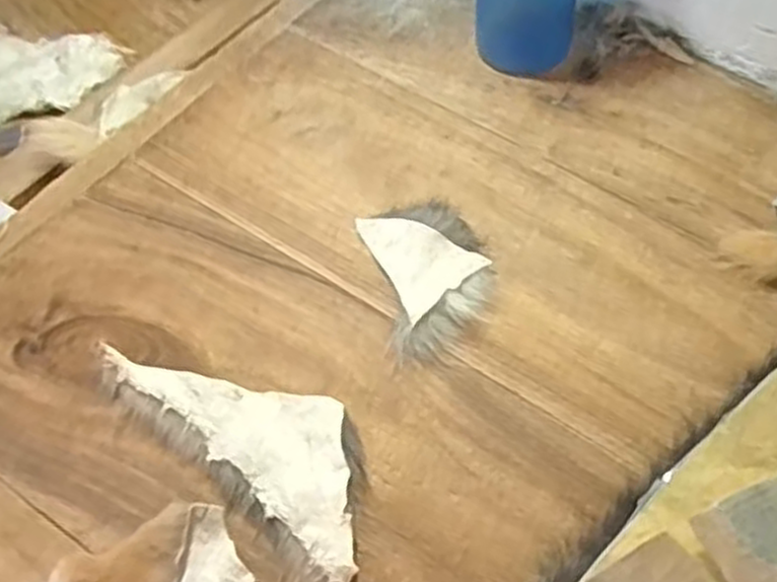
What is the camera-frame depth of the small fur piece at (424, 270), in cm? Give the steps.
Edges: (392, 208), (437, 362)
Actual size parallel to the image plane ≈ 11.1 cm
Size in pixels = √((437 − 392)² + (362 − 208)²) = 160 px
Focal length ≈ 800 px
Depth = focal length × actual size / size in pixels = 800 × 11.1 / 160 = 55.5 cm
